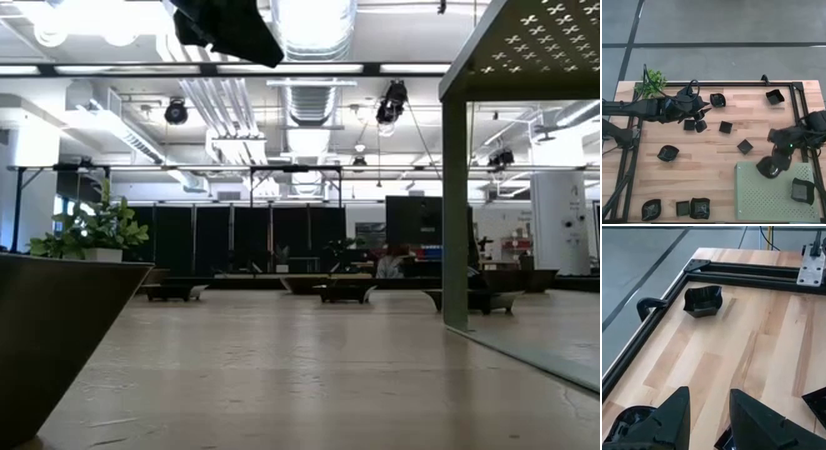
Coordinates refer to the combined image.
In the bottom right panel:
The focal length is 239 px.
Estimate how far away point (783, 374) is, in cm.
42.4
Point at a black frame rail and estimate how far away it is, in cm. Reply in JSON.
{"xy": [636, 347], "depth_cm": 52.2}
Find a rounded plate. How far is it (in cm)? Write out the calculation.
Position in the image: (629, 422)
Edge pixels: (604, 440), (645, 406)
Size in the image = √((645 - 604)² + (440 - 406)²) = 53 px
Actual size ≈ 8.4 cm
Distance from the camera = focal length × actual size / size in the image = 239 × 8.4 / 53 = 37.9 cm
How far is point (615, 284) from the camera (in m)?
2.376
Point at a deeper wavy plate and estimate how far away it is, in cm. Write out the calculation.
Position in the image: (702, 300)
Edge pixels: (685, 302), (722, 300)
Size in the image = √((722 - 685)² + (302 - 300)²) = 37 px
Actual size ≈ 8.6 cm
Distance from the camera = focal length × actual size / size in the image = 239 × 8.6 / 37 = 55.6 cm
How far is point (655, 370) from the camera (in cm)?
48.1
